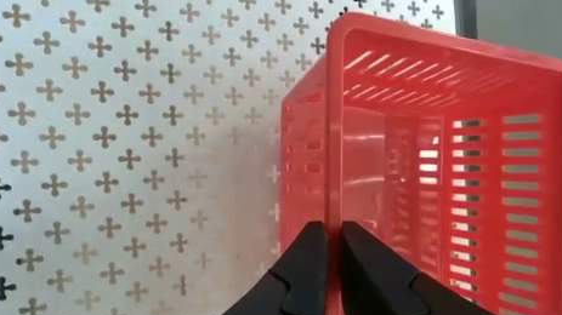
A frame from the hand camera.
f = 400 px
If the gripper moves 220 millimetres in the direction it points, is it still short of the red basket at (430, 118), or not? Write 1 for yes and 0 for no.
0
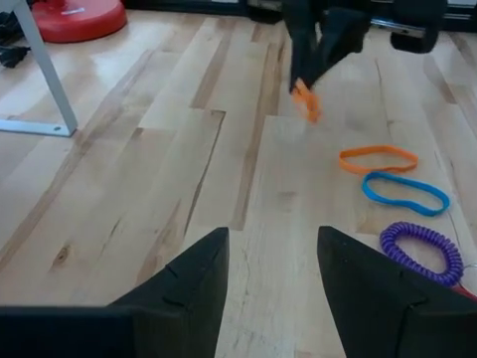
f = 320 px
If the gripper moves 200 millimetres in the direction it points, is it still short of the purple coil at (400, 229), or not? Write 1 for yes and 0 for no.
0
